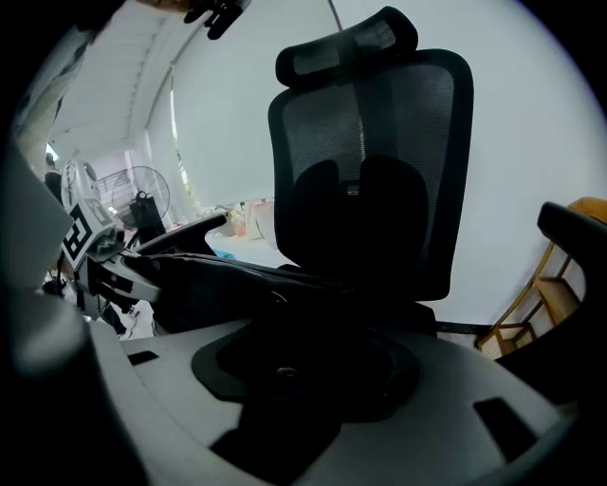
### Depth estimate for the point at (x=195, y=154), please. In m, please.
1.10 metres

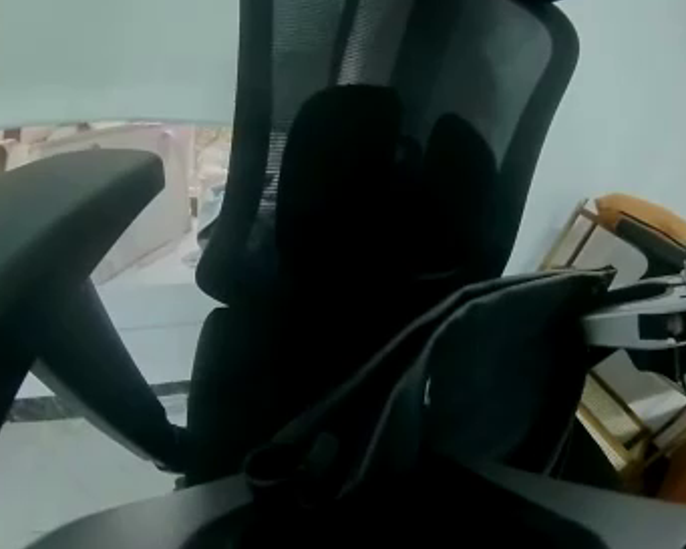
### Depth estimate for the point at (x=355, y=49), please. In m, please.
0.35 metres

